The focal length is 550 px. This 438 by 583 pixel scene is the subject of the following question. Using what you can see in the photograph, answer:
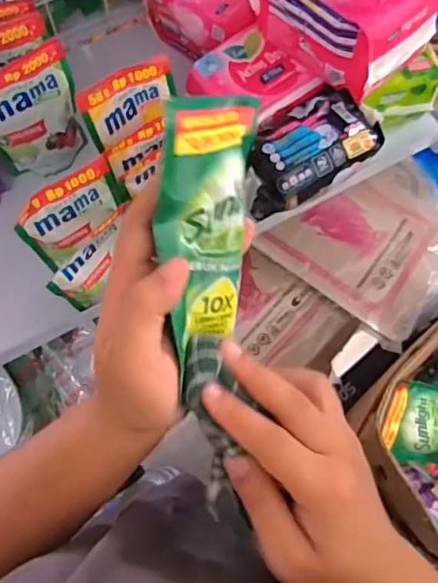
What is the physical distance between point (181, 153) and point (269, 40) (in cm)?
31.8

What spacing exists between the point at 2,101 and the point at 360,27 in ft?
0.993

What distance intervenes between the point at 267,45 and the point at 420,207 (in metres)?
0.517

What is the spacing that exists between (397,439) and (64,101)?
478mm

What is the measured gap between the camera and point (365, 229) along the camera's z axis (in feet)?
2.760

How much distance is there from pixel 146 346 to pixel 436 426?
0.454 meters

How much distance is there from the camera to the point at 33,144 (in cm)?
50.6

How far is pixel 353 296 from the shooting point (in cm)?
81.1

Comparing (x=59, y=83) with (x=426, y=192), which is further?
(x=426, y=192)

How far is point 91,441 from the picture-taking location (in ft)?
0.971

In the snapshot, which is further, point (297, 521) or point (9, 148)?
point (9, 148)

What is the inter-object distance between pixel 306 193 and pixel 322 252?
36.0cm

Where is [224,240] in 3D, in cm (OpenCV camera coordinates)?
(0.3, -2.7, 28.6)

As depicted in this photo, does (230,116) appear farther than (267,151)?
No

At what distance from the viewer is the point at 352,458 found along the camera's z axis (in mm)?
297

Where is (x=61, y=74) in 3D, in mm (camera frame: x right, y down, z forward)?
(-138, -191, 466)

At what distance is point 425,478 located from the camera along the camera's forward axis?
0.633 meters

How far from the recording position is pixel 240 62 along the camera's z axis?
501 mm

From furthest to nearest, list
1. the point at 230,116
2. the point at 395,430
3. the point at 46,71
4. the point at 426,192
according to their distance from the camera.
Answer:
the point at 426,192 → the point at 395,430 → the point at 46,71 → the point at 230,116

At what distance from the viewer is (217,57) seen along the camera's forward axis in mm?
501

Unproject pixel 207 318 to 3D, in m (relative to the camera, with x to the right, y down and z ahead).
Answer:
(-0.007, 0.014, 0.299)

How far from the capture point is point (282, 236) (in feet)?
2.728

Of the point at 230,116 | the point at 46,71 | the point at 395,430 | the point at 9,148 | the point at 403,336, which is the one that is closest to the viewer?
the point at 230,116
